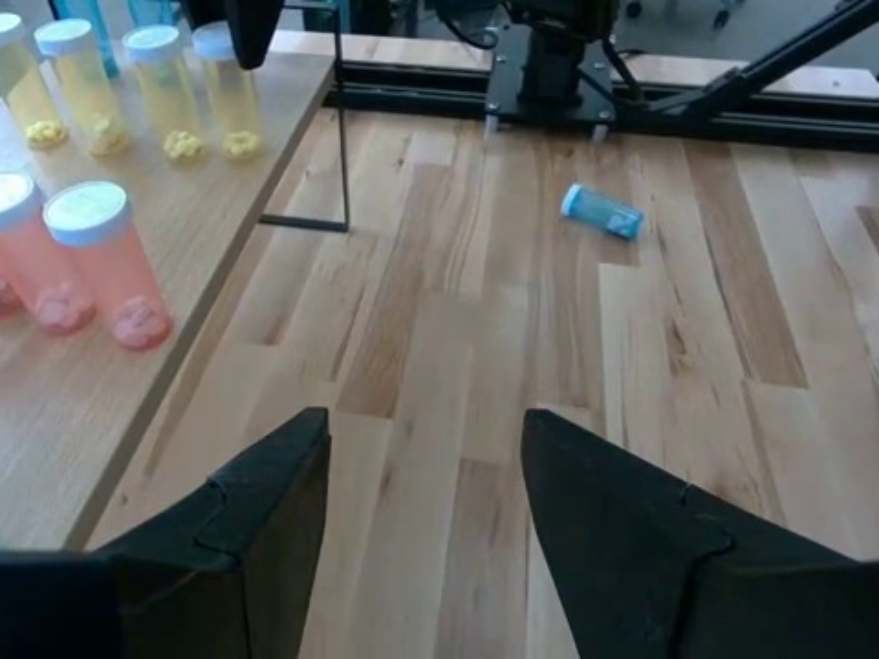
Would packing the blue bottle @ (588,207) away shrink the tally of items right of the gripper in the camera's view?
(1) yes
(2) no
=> 1
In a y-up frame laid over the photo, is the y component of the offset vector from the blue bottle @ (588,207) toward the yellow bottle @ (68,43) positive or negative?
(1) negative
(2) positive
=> 2
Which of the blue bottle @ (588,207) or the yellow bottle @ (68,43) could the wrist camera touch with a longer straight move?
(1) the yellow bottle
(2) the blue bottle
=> 2
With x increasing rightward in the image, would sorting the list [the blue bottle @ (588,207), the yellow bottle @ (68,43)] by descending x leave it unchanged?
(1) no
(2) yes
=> 2
